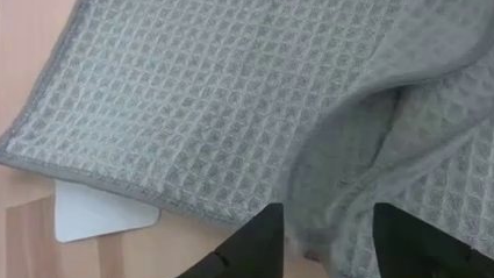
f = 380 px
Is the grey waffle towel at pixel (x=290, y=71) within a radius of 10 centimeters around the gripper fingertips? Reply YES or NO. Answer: YES
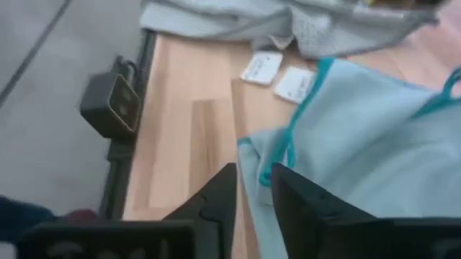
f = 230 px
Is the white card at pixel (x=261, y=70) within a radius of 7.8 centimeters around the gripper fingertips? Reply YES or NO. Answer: NO
